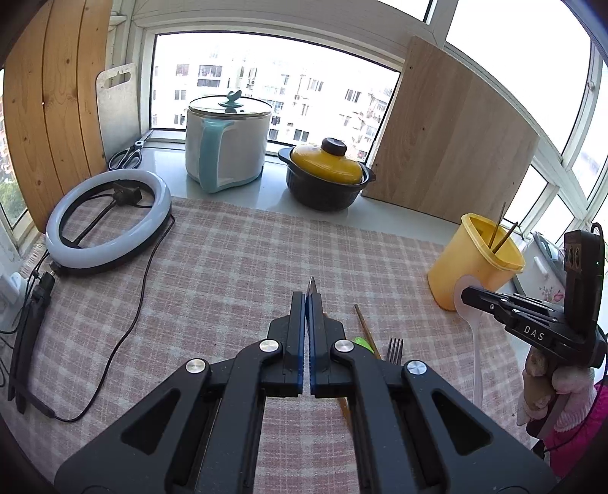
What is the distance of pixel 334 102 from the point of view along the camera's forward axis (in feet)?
1.697

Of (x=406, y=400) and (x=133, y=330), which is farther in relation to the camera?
(x=133, y=330)

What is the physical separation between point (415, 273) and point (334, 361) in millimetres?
370

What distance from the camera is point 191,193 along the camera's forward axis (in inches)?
15.56

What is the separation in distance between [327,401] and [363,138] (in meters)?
0.600

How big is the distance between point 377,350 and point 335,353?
0.232 meters

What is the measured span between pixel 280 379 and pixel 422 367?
0.048 metres

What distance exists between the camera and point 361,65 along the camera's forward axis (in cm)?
44.0

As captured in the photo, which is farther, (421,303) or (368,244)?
(368,244)

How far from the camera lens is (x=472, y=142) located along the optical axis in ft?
1.471

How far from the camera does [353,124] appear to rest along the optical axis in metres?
0.558

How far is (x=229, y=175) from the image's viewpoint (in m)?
0.400

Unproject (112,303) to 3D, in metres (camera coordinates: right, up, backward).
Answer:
(-0.241, -0.080, -0.212)

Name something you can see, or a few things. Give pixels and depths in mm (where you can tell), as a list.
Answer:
- yellow lid [328,176]: 397 mm
- translucent white plastic spoon [473,331]
- white-and-teal cooker [226,144]: 347 mm
- green spoon [361,342]
- fork [395,348]: 274 mm
- yellow cup [475,262]: 272 mm

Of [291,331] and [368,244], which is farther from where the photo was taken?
[368,244]

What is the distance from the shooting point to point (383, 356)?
263mm

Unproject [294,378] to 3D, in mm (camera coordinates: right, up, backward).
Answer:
(-3, -45, -67)

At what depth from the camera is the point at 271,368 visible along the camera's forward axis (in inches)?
2.82
